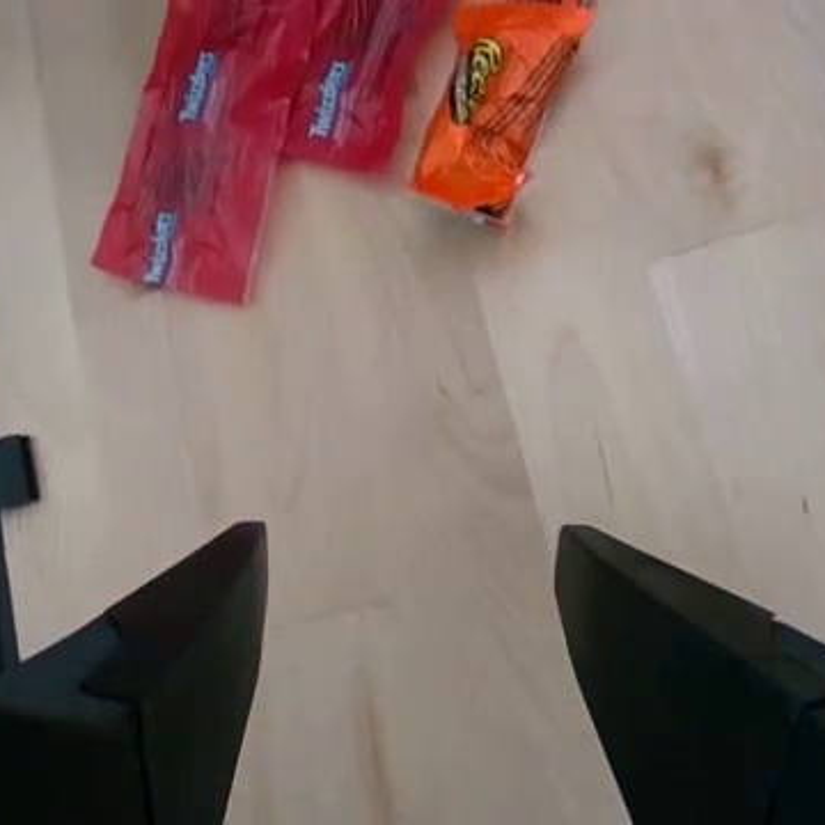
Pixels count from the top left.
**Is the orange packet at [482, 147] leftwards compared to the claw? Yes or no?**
No.

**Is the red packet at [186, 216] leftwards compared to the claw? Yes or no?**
Yes.

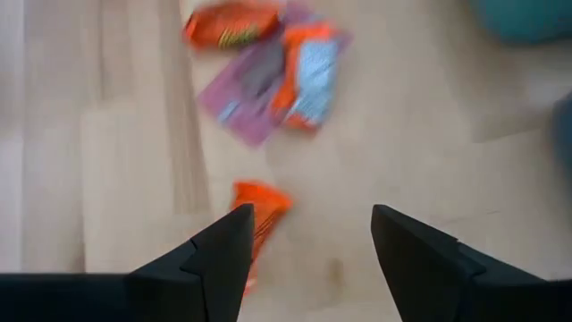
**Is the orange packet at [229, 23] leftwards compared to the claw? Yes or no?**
Yes.

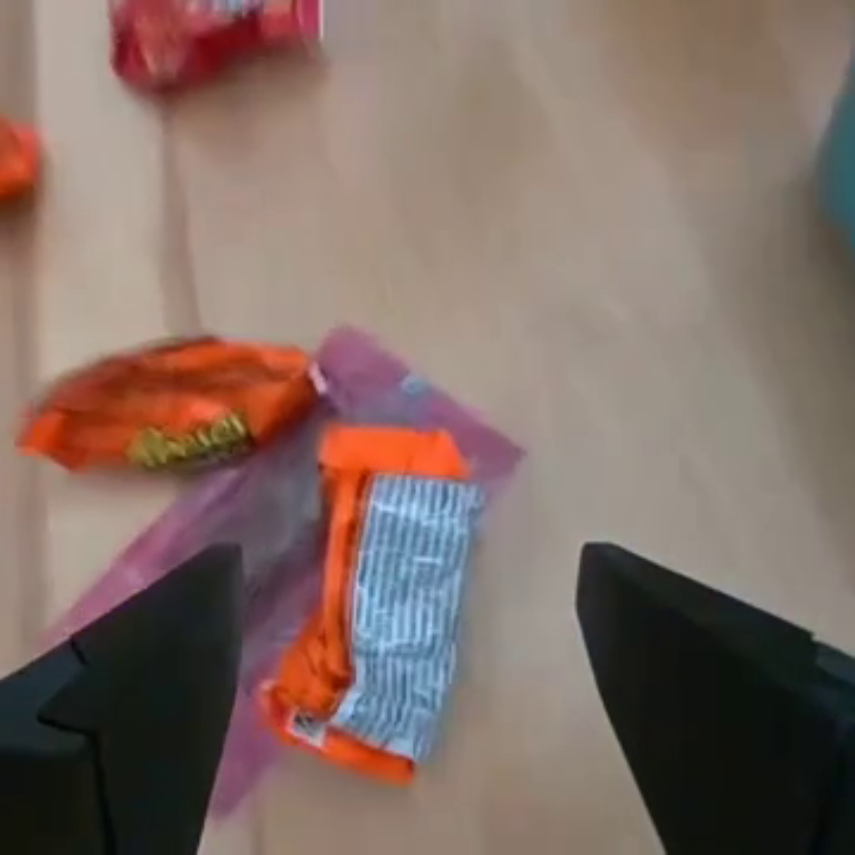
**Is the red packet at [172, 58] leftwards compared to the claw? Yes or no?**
Yes.

